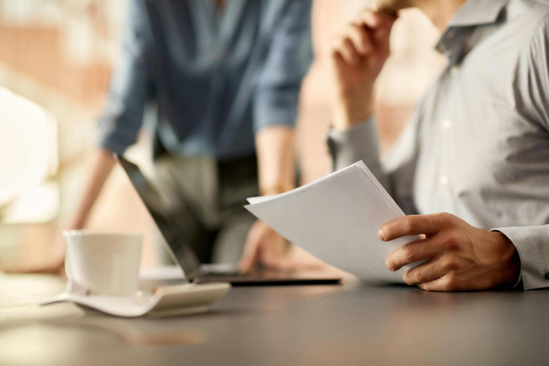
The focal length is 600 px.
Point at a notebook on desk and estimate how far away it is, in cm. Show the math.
Pixel: (190, 256)
Edge pixels: (115, 156), (337, 282)
Apparent span = √((337 - 115)² + (282 - 156)²) = 255 px
Physical span ≈ 34.9 cm
Depth = focal length × physical span / apparent span = 600 × 34.9 / 255 = 82.1 cm
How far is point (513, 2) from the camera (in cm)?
87.5
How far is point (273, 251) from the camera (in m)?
1.222
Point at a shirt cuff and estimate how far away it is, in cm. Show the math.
Pixel: (355, 145)
Edge pixels: (330, 153), (377, 137)
Apparent span = √((377 - 330)² + (153 - 137)²) = 50 px
Physical span ≈ 8.9 cm
Depth = focal length × physical span / apparent span = 600 × 8.9 / 50 = 106.8 cm
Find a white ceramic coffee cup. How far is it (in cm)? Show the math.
Pixel: (103, 262)
Edge pixels: (65, 257), (138, 267)
Apparent span = √((138 - 65)² + (267 - 257)²) = 74 px
Physical span ≈ 7.2 cm
Depth = focal length × physical span / apparent span = 600 × 7.2 / 74 = 58.4 cm
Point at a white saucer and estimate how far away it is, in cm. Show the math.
Pixel: (152, 302)
Edge pixels: (40, 304), (230, 287)
Apparent span = √((230 - 40)² + (304 - 287)²) = 191 px
Physical span ≈ 16.4 cm
Depth = focal length × physical span / apparent span = 600 × 16.4 / 191 = 51.5 cm
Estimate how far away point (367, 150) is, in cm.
106.9
